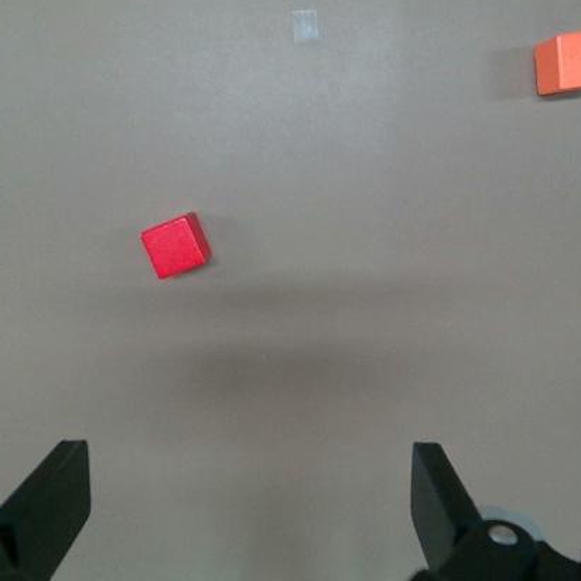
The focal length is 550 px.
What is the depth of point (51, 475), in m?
0.129
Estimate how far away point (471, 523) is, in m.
0.113
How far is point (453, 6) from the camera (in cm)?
53.5
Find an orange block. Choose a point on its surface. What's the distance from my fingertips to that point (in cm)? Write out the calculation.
Where the fingertips would meet: pixel (252, 455), depth ≈ 16.4 cm
Orange block: pixel (574, 60), depth ≈ 50.4 cm
Ahead = object depth − fingertip depth = 50.4 − 16.4 = 34.0 cm
Right of the fingertips ≈ 27.7 cm
Down from the fingertips ≈ -23.7 cm
Total distance = √(ahead² + right² + down²) = √(34.0² + 27.7² + (-23.7)²) = 49.8 cm
